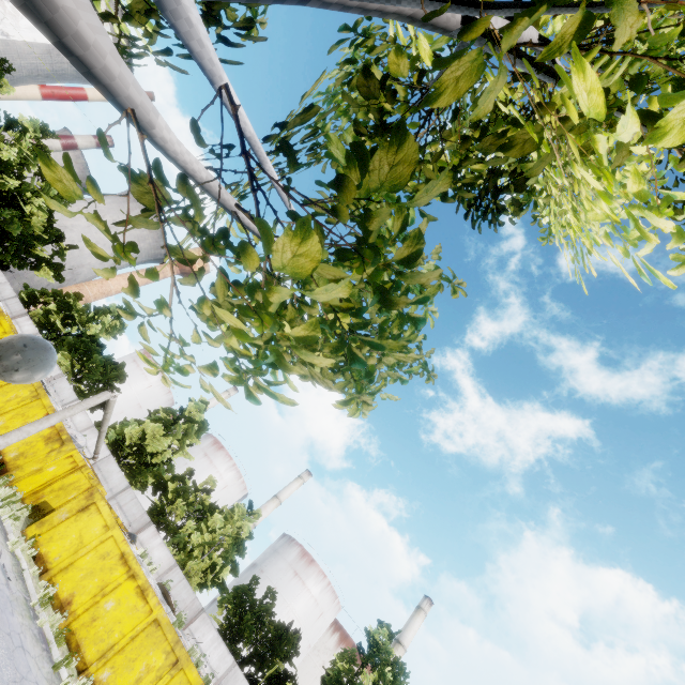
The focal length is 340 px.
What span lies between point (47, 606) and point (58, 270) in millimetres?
36327

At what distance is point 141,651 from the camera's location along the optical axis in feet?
37.8

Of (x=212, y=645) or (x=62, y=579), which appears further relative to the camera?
(x=212, y=645)

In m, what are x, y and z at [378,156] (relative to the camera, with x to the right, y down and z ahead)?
(0.16, -0.85, 1.57)

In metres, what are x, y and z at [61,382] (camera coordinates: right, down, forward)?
(-21.47, 3.07, 26.17)

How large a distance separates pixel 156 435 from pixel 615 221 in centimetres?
2925

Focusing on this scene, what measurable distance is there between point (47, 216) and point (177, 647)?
132ft

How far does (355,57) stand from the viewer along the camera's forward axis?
391 centimetres

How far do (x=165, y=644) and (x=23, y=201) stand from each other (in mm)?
34339

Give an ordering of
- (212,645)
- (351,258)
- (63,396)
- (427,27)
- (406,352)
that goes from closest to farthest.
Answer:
(351,258) → (427,27) → (406,352) → (212,645) → (63,396)

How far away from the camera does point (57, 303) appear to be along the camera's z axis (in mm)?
31719

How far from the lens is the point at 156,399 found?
214 ft

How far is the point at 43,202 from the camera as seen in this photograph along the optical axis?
2880 centimetres

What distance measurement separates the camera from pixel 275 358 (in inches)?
78.6

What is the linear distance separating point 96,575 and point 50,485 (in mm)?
5766

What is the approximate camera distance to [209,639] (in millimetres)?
17359

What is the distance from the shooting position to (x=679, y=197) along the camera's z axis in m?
3.34

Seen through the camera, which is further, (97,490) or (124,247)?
(97,490)

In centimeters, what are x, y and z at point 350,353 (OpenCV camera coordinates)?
(5, 7, 218)

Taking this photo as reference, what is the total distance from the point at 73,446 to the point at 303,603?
132 feet

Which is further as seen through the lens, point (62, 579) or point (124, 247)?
point (62, 579)

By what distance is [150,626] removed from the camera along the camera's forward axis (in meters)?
12.0

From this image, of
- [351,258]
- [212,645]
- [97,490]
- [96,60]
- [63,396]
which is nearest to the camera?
[96,60]
